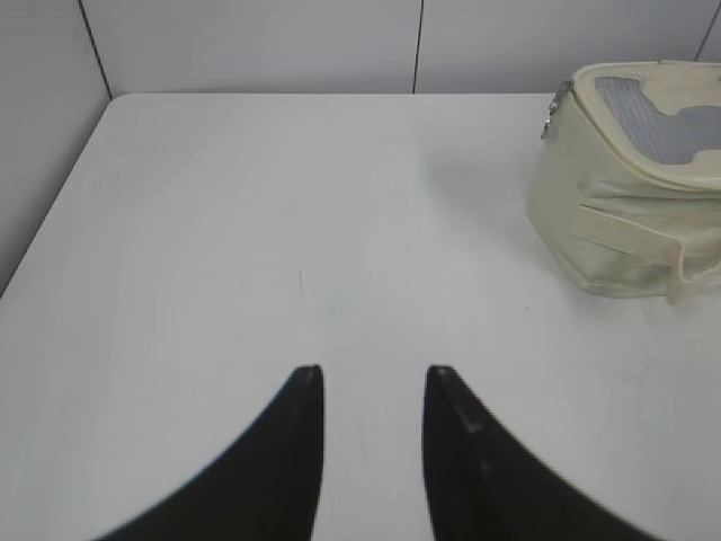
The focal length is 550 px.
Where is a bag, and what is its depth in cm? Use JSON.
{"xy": [624, 203], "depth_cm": 32.5}
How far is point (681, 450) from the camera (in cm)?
30.9
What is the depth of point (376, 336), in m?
0.356
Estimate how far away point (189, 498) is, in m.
0.070
